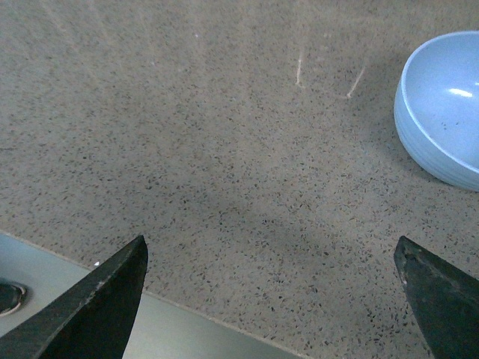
Estimate how much forward motion is left before the fingertips draw level with the blue bowl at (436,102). Answer in mm. Answer in a sentence.

In the pointing direction, the distance still to close between the jaws and the blue bowl is 193mm.

How far must the arm move sideways so the gripper is aligned with the blue bowl? Answer in mm. Answer in a sentence.

The lateral move that lines the hand up with the blue bowl is 171mm right.

